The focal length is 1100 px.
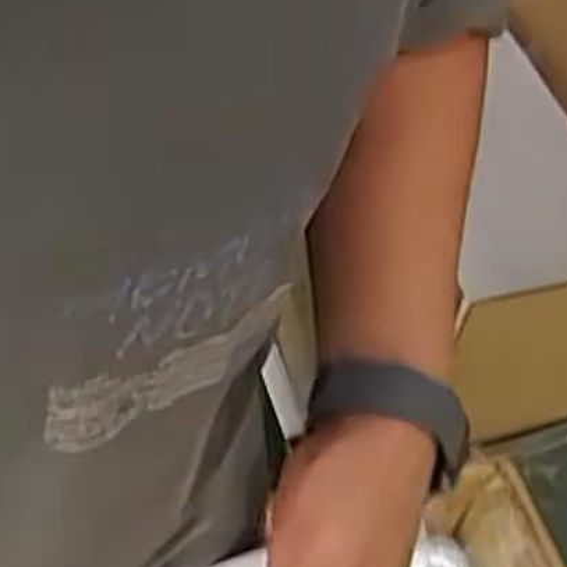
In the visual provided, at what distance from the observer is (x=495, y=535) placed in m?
0.65

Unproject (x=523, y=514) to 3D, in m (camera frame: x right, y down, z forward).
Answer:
(0.135, 0.130, 0.620)

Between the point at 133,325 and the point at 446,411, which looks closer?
the point at 133,325

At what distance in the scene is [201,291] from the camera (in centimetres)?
31.7

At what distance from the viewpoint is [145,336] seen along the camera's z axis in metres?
0.32

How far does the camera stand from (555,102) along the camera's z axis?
1.04 metres

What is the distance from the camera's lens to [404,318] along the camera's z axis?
45.9 centimetres

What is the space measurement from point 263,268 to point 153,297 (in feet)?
0.13

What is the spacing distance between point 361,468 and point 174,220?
152 millimetres

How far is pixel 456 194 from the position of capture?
0.49 m

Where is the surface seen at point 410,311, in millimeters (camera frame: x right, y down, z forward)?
(53, 12, 460)

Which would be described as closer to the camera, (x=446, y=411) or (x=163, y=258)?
(x=163, y=258)

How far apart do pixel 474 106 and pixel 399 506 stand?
7.55 inches

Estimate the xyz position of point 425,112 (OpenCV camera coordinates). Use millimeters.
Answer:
(63, -76, 483)

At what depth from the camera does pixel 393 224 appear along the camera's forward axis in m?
0.47

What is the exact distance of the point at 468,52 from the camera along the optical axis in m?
0.49

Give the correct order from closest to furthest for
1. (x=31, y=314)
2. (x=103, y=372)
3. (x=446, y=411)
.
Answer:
(x=31, y=314), (x=103, y=372), (x=446, y=411)

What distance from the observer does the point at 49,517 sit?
37.3 cm

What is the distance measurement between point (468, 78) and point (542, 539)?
0.888 ft

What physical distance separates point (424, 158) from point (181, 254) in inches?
8.16

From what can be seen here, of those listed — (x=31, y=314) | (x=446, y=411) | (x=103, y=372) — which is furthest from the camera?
(x=446, y=411)

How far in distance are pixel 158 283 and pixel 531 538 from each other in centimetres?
38.7
